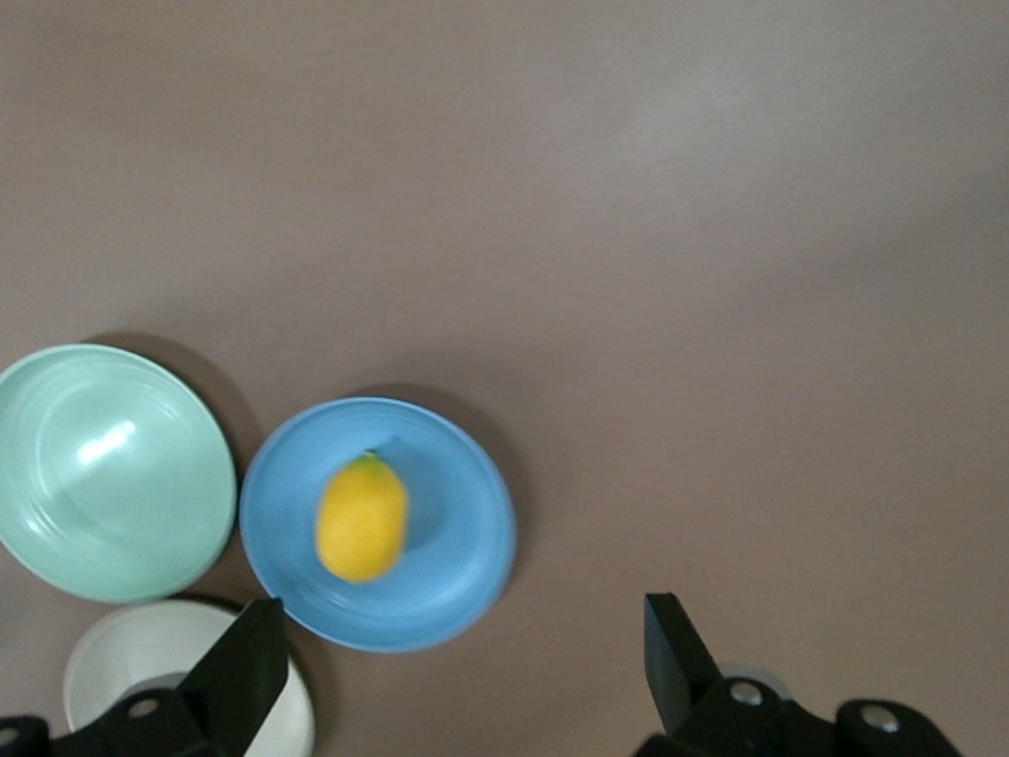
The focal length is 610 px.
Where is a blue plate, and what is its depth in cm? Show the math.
Position in the image: (450, 574)
Edges: (240, 524), (514, 524)
Apparent size = 514 - 240 = 274 px
True size ≈ 19.4 cm
Distance from the camera = focal length · true size / apparent size = 610 · 19.4 / 274 = 43.2 cm
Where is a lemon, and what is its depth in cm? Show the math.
Position in the image: (366, 500)
Edges: (355, 581), (367, 452)
Apparent size = √((367 - 355)² + (581 - 452)²) = 130 px
True size ≈ 8.6 cm
Distance from the camera = focal length · true size / apparent size = 610 · 8.6 / 130 = 40.4 cm
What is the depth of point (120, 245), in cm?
42.5
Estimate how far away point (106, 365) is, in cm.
42.0
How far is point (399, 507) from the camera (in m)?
0.417
